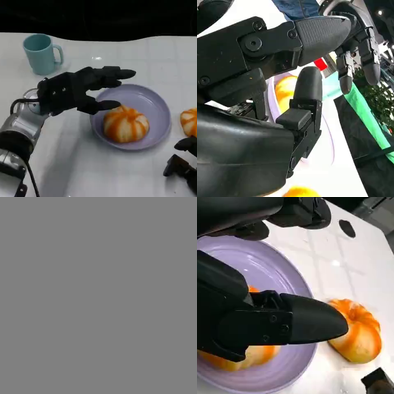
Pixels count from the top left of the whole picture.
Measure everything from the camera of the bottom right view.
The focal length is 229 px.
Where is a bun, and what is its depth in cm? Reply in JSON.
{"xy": [356, 327], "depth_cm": 32.2}
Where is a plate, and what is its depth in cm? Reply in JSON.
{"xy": [273, 272], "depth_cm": 32.6}
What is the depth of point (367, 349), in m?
0.318
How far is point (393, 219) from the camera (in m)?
2.092
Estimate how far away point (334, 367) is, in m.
0.316
